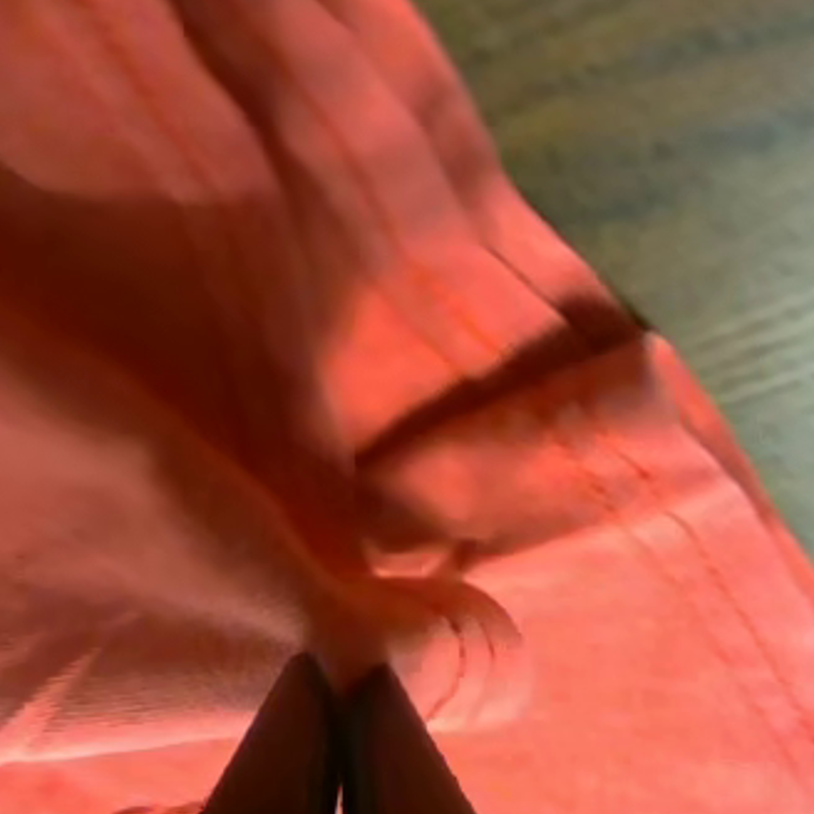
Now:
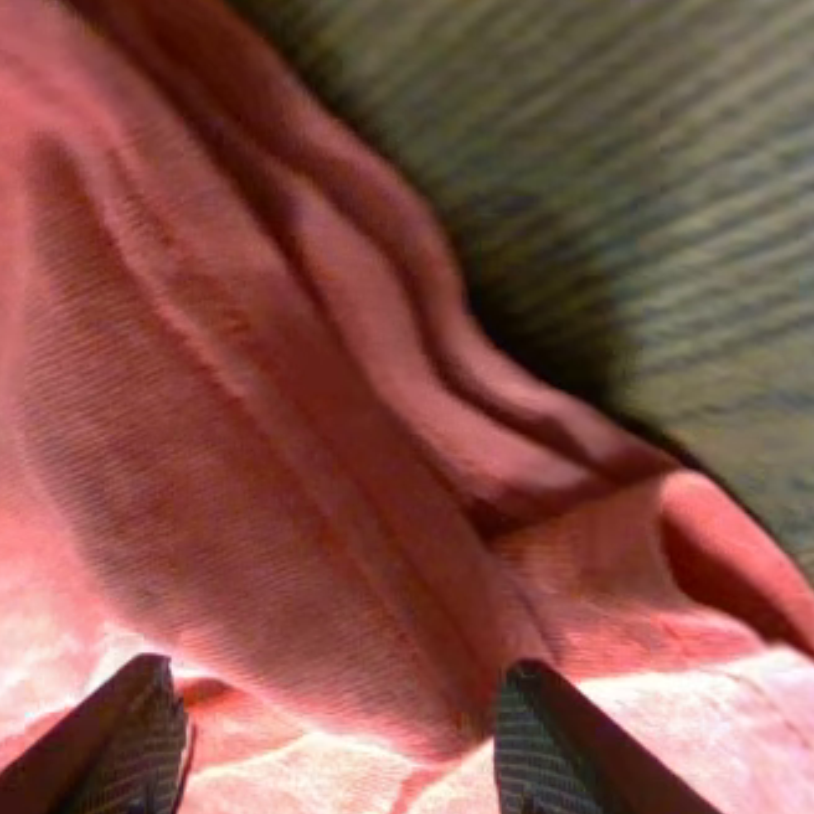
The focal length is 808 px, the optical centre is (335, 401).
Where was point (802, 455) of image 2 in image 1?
[656, 121]
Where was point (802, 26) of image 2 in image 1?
out of view
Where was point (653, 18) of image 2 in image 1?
out of view
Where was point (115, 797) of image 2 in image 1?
on the gripper
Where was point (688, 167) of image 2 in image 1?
out of view
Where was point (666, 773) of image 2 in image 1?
on the gripper
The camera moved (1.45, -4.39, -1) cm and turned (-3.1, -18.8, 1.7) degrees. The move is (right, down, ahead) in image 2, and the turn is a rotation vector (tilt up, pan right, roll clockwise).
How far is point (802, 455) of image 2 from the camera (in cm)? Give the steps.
Match in image 1: (656, 121)
Lens distortion: small
With the camera's turn undone = (656, 121) rotated by (3.1, 18.8, -1.7) degrees = (1026, -15)
Disparity in y = -15 - 455 = -470 px
Pixels from centre = -15 - 401 = -416 px
Depth = (focal length * move down - pixels from centre * move ahead) / disparity = (808 * (-4.39) - (-416) * (-1)) / (-470) = (-3547.12 - 416) / (-470) = -3963.12 / (-470) = 8.4 cm
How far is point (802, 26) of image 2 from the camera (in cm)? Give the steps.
Match in image 1: out of view, so can't triangulate
Estimated depth ~ 6.6 cm
